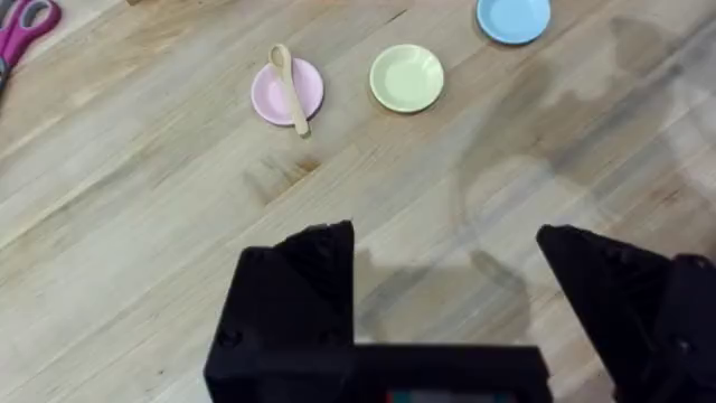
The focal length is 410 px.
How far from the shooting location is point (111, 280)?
421mm

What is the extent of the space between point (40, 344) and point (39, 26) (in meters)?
0.36

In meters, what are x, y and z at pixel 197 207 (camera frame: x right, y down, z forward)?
(-0.167, 0.002, 0.433)

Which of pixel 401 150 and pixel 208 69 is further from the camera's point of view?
pixel 208 69

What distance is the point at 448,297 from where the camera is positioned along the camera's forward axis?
399 mm

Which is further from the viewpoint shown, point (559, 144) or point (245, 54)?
point (245, 54)

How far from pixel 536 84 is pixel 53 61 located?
1.820ft

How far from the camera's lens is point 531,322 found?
390 mm

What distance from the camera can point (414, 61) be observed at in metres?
0.45

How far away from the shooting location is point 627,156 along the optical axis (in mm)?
419

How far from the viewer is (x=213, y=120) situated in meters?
0.45

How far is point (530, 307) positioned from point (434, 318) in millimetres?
93

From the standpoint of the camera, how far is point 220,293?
0.41 metres

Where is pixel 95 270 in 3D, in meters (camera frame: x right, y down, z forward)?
(-0.270, 0.068, 0.425)

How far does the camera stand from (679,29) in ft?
1.46

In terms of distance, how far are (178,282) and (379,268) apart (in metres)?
0.21

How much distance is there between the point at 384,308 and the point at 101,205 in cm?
32.1

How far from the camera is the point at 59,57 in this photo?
0.48m

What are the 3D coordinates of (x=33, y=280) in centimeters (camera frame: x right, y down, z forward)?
(-33.6, 7.8, 42.6)

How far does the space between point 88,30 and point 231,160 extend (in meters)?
0.25

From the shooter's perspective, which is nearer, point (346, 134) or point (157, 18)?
point (346, 134)
